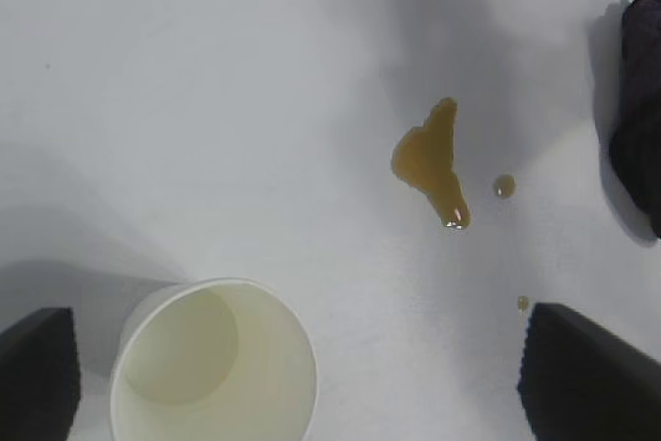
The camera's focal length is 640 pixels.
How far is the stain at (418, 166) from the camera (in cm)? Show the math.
True size ≈ 3.4 cm
Endpoints: (393, 170), (452, 163)
Size in pixels = √((452 − 393)² + (170 − 163)²) = 59 px
Depth = focal length × true size / size in pixels = 640 × 3.4 / 59 = 36.9 cm
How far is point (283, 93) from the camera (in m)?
0.323
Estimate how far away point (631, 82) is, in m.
0.353
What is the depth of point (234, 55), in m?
0.315
